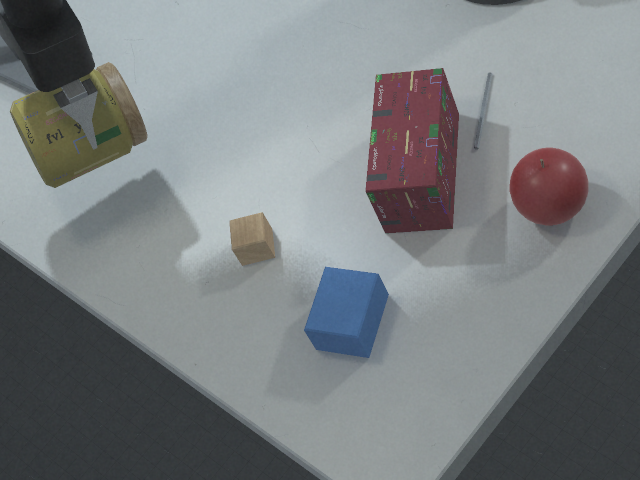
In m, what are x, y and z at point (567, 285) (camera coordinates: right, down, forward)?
(0.208, 0.038, 1.238)

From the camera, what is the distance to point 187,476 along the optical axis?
85.26 inches

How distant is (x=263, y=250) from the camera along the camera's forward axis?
1323 mm

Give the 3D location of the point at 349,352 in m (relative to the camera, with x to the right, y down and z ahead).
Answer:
(0.025, 0.096, 1.256)

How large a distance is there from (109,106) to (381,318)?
0.30 meters

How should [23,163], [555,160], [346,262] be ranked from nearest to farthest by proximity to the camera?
[555,160] → [346,262] → [23,163]

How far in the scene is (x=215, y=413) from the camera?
2207 millimetres

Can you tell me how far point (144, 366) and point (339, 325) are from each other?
1099mm

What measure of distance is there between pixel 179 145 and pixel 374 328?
0.31m

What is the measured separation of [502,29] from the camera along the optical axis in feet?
4.59

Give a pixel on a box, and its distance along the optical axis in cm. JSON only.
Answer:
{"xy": [413, 151], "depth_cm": 126.5}

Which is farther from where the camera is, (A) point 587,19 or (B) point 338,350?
(A) point 587,19

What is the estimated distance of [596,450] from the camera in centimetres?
200.9

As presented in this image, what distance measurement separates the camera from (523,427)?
205.6 cm

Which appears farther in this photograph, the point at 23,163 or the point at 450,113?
the point at 23,163

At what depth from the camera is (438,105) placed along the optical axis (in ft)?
4.21

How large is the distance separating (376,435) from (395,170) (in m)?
0.23

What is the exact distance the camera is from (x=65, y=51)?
1196 mm
